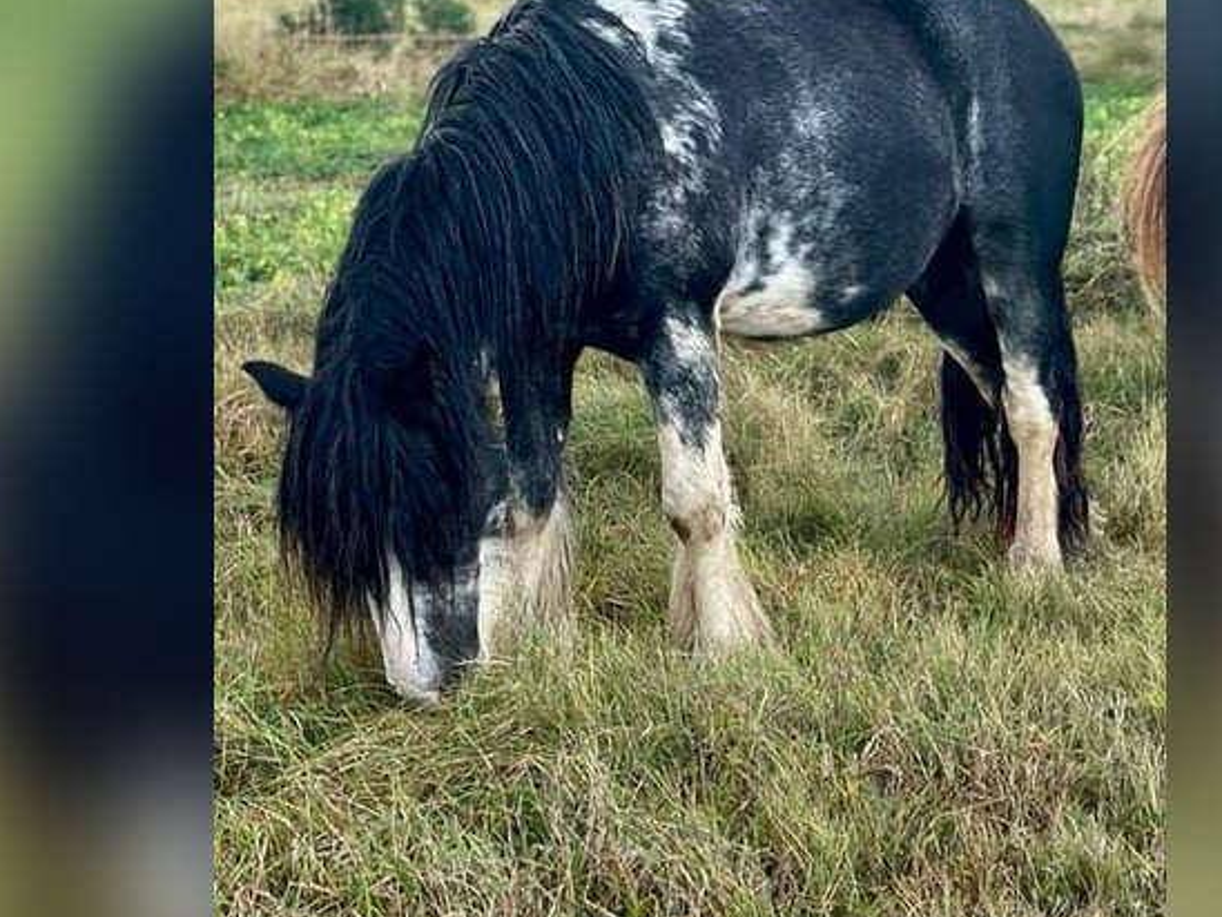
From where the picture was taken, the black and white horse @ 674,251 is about 471.8 cm away.
